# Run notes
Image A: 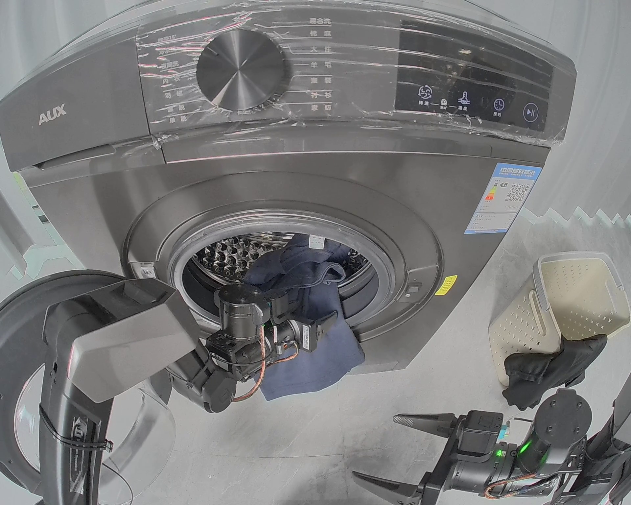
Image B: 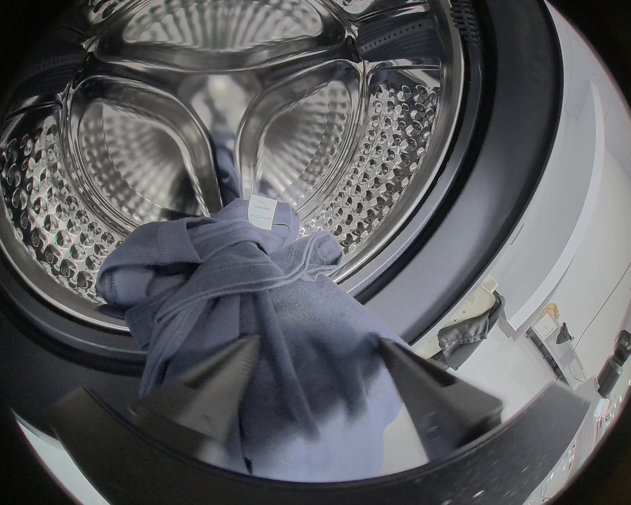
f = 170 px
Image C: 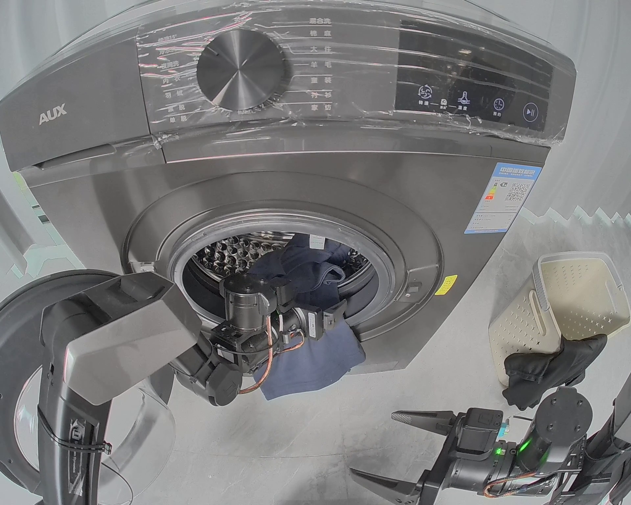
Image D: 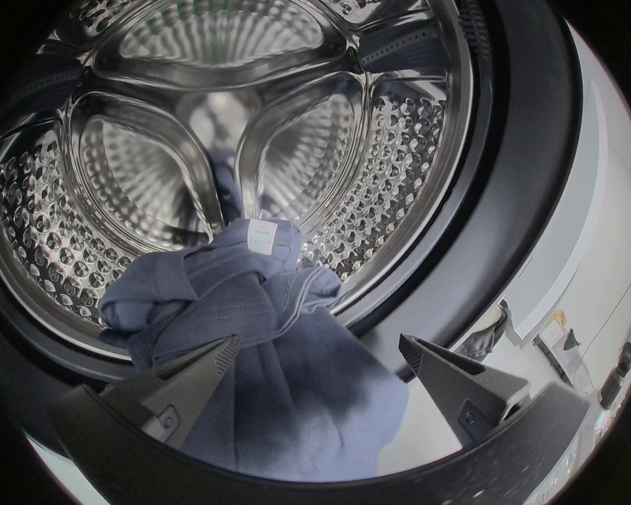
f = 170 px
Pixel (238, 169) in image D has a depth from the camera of twenty-one centimetres.
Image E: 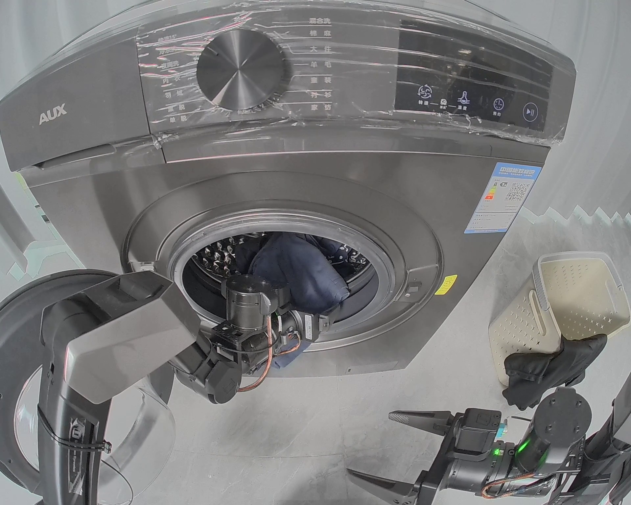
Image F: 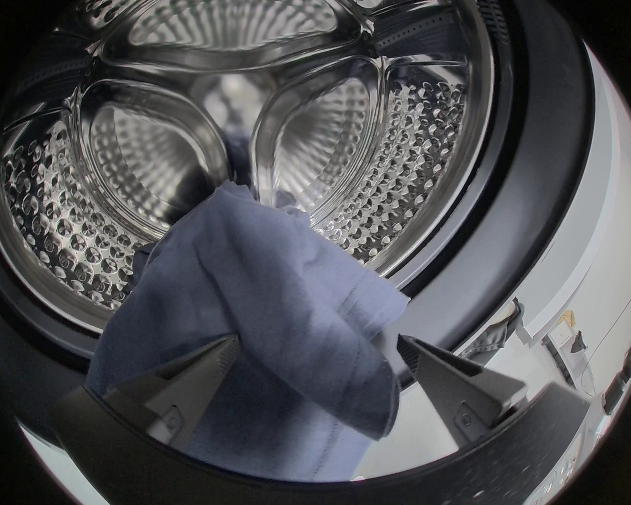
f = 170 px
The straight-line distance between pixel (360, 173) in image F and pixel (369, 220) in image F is eleven centimetres.
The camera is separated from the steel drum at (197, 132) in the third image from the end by sixteen centimetres.
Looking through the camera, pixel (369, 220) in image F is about twenty-eight centimetres away.
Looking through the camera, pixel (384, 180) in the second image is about twenty-six centimetres away.
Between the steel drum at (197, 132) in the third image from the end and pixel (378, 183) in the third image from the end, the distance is twenty-eight centimetres.
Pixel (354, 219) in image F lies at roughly thirty-one centimetres from the camera.
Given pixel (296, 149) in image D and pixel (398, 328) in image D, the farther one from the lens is pixel (296, 149) in image D.
